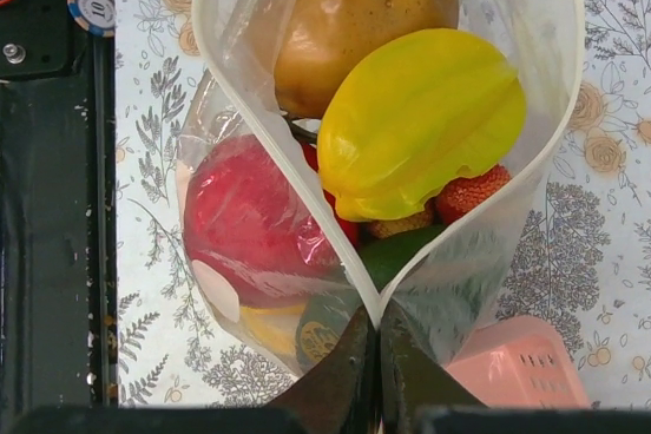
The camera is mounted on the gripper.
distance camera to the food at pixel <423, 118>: 17 cm.
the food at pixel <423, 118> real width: 5 cm.
